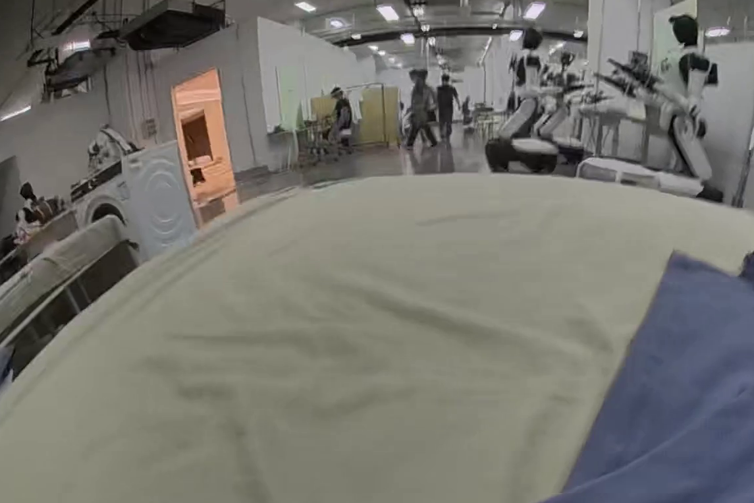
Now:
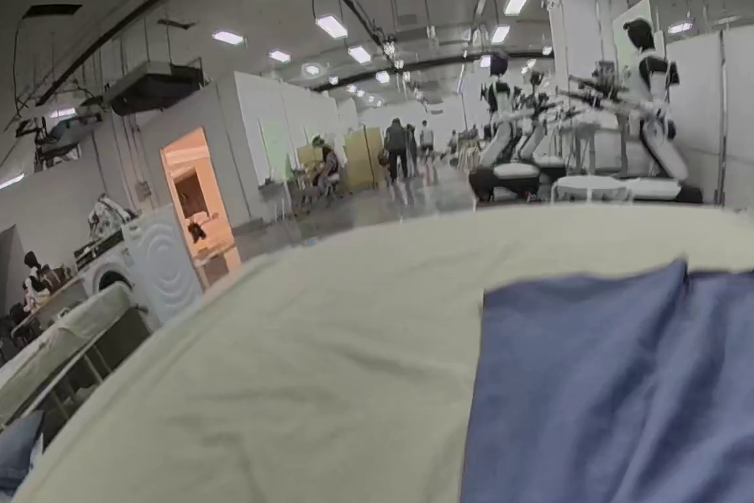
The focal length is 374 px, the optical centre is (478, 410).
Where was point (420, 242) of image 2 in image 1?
[447, 196]
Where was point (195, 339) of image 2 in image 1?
[186, 272]
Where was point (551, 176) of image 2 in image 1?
[569, 157]
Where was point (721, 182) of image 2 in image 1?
[741, 190]
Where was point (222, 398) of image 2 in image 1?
[210, 339]
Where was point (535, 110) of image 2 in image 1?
[562, 89]
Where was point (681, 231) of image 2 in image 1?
[722, 228]
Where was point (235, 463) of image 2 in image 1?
[221, 423]
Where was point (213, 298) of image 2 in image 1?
[209, 231]
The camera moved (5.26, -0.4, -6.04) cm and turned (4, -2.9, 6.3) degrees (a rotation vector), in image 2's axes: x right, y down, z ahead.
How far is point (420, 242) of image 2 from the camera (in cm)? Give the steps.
In image 1: (447, 196)
Lens distortion: too large to triangulate
Estimated depth ≈ 70.6 cm
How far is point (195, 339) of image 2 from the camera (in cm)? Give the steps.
In image 1: (186, 272)
Lens distortion: too large to triangulate
Estimated depth ≈ 51.3 cm
